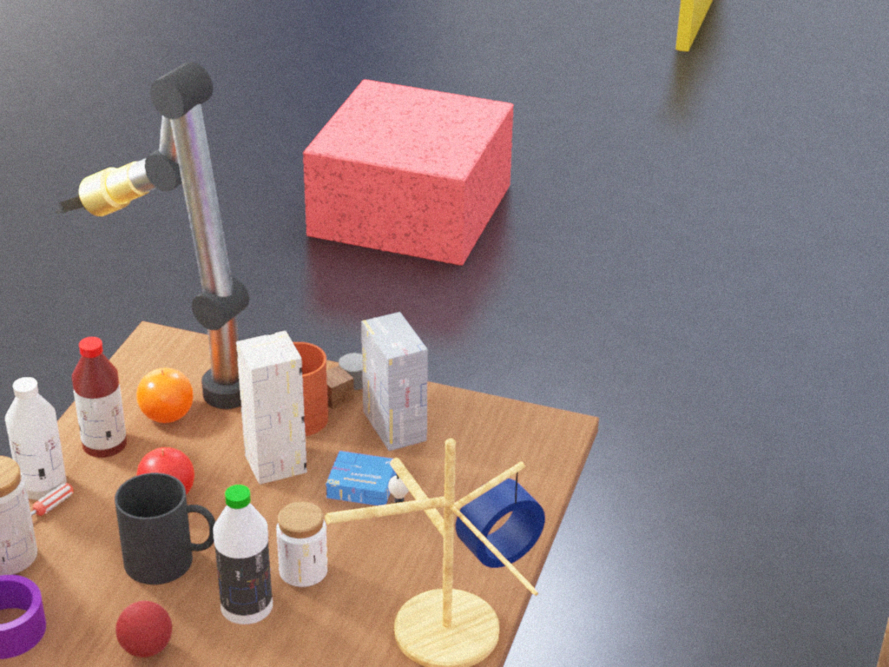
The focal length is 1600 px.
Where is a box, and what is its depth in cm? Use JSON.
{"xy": [394, 380], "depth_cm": 220.9}
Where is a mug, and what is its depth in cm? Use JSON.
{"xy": [158, 537], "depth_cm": 200.9}
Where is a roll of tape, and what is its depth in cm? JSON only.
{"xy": [511, 532], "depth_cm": 200.7}
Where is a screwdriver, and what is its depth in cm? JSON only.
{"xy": [52, 499], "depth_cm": 215.8}
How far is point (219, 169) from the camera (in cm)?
422.8
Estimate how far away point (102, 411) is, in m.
2.21
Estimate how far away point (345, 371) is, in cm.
237.3
